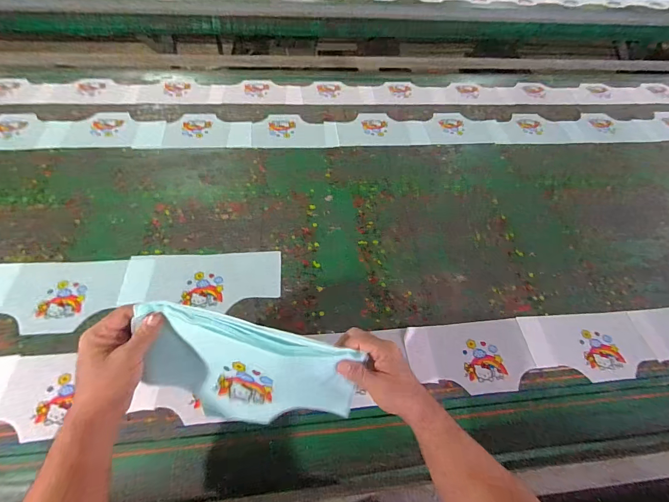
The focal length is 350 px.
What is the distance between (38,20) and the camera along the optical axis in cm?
152.3

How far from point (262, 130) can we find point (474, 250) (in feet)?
2.171

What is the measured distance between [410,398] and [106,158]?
91.5cm

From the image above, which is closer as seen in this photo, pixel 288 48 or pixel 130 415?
pixel 130 415

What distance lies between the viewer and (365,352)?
49.0 cm

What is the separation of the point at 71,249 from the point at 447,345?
0.791m

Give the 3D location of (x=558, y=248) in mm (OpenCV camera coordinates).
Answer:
(524, -6, 814)

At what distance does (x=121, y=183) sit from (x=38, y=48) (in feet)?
4.123

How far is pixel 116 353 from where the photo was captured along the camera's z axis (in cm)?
42.8

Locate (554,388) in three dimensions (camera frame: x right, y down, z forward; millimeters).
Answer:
(411, 256, 652)

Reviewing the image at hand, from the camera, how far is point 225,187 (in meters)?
0.881

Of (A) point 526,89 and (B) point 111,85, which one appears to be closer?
(B) point 111,85

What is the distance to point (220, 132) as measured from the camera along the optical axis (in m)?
1.009

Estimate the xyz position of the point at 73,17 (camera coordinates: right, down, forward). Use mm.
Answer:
(-1103, -991, 1530)

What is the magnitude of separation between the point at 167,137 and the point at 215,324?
0.721 m

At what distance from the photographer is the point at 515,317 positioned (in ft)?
2.348

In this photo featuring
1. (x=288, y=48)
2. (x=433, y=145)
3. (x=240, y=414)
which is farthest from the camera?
(x=288, y=48)

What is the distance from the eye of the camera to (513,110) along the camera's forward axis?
117.2cm

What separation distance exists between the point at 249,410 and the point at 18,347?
0.449 meters

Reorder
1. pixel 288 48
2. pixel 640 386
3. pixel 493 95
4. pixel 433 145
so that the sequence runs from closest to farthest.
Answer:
pixel 640 386
pixel 433 145
pixel 493 95
pixel 288 48

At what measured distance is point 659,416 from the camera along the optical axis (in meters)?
0.642

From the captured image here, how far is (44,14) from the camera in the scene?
1519 millimetres
